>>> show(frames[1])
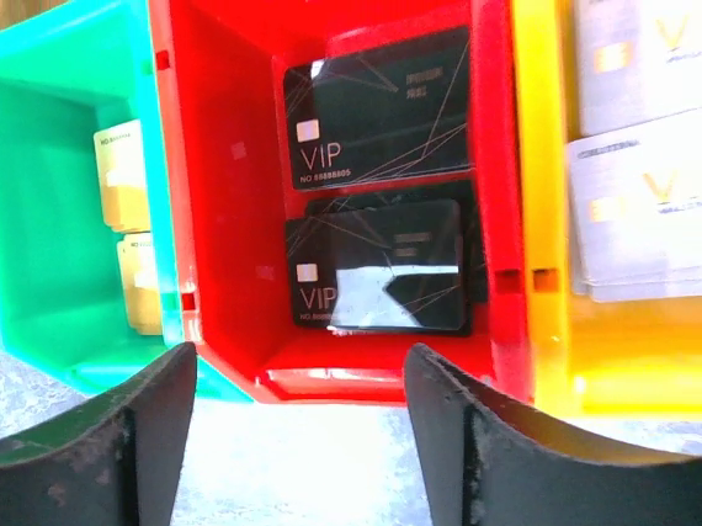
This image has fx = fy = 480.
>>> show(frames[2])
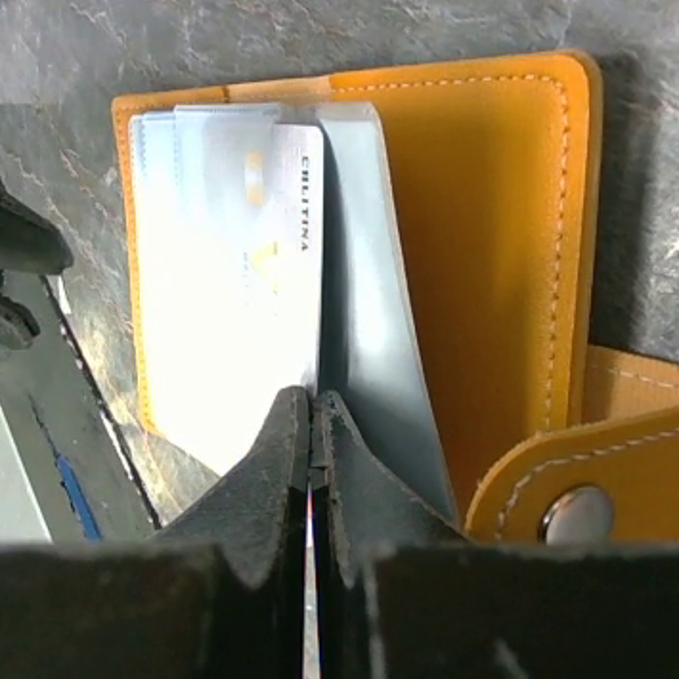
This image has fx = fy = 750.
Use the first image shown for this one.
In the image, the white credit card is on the right.
